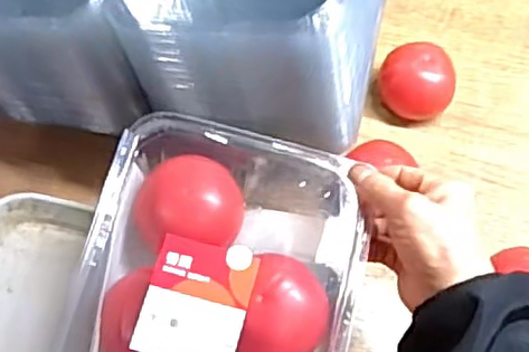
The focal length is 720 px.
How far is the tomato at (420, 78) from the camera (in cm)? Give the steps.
Edges: (415, 42), (415, 124)
Real size ≈ 8.0 cm
Size in the image = 124 − 42 = 82 px
Distance = focal length × real size / size in the image = 720 × 8.0 / 82 = 70.2 cm
